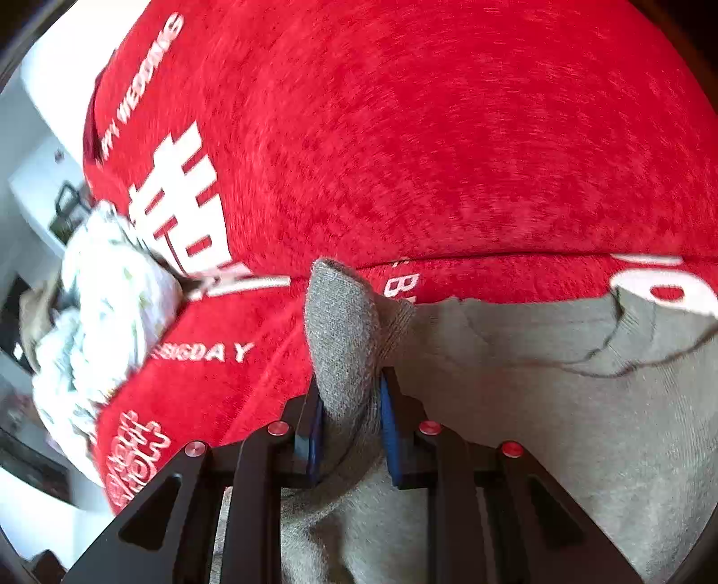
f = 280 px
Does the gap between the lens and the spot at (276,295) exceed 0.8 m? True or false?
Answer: false
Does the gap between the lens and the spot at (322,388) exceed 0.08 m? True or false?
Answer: true
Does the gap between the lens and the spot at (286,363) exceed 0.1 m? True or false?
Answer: true
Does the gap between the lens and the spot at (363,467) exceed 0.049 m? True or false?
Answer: true
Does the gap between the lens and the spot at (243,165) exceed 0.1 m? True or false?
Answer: true
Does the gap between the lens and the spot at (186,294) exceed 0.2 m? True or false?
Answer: true
